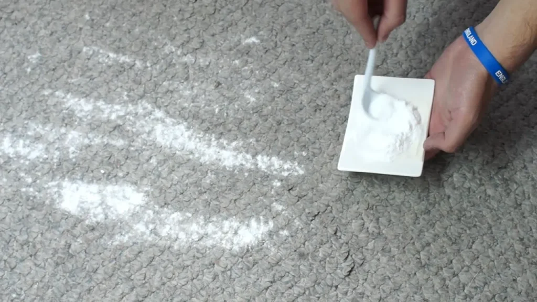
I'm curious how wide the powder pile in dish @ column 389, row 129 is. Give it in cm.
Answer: 5.1
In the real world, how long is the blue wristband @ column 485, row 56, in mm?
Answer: 62
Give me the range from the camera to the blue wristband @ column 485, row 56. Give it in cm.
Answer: 71.9
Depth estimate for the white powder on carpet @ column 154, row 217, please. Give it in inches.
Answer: 31.2
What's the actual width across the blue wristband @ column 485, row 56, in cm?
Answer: 1.2
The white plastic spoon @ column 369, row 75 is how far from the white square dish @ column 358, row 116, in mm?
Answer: 43
